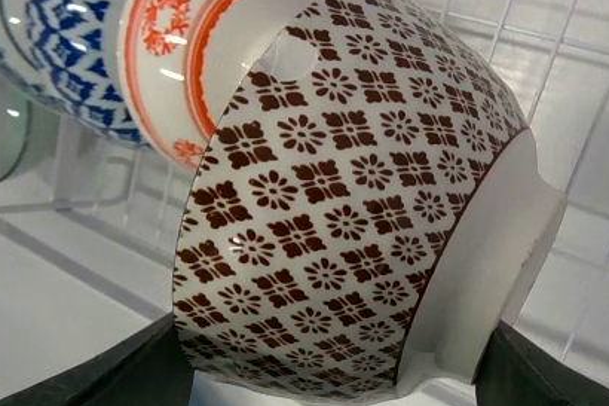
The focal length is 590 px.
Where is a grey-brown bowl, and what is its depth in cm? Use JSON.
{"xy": [342, 183], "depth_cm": 11.0}
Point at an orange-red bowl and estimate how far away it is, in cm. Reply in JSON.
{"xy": [216, 34], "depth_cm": 21.1}
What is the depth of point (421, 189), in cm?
11.2
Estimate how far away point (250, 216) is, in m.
0.109
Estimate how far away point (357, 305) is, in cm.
11.4
